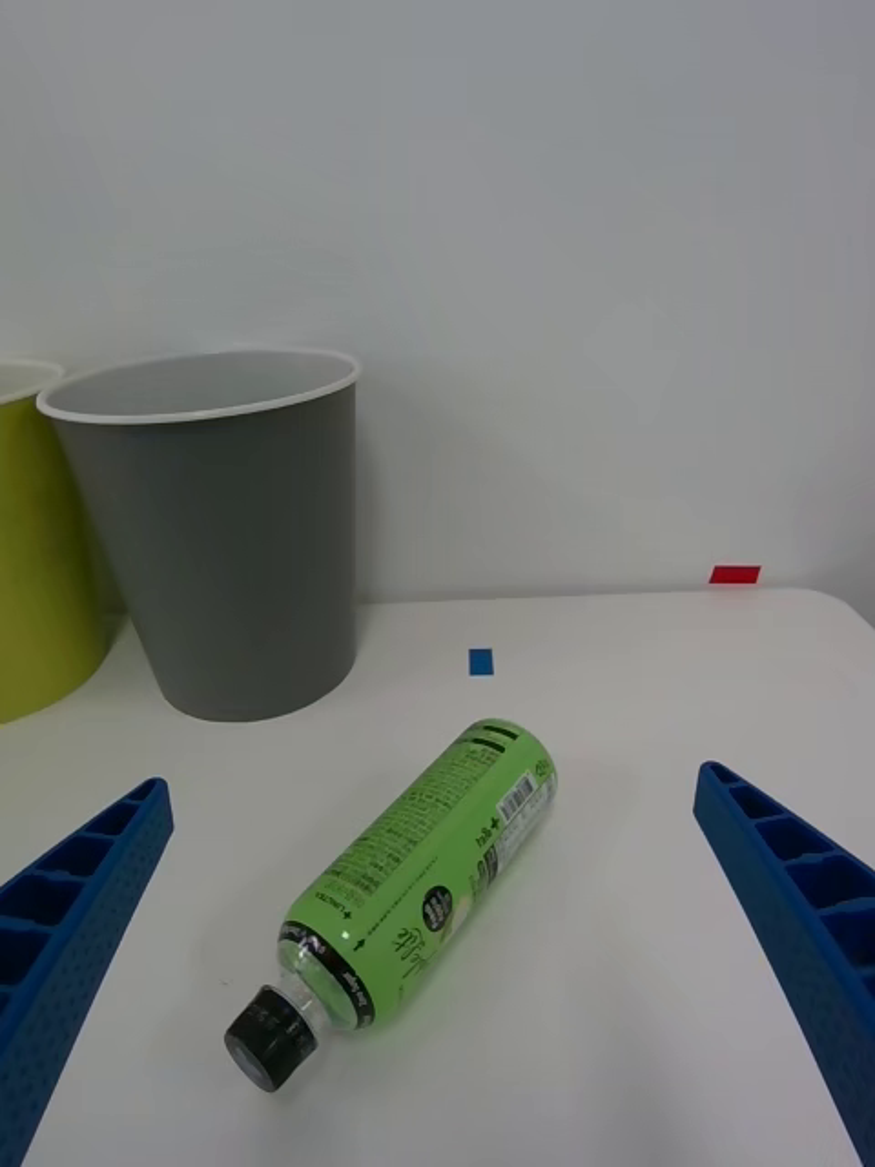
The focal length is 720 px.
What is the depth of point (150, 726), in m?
0.516
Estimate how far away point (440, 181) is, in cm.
50.3
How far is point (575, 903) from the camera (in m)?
0.373
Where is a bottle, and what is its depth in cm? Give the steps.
Position in the image: (418, 876)
Endpoints: (238, 1065), (547, 755)
Apparent size = sqrt((547 - 238)^2 + (1065 - 755)^2) = 438 px
Real size ≈ 20.5 cm
Distance = focal length * real size / apparent size = 720 * 20.5 / 438 = 33.7 cm
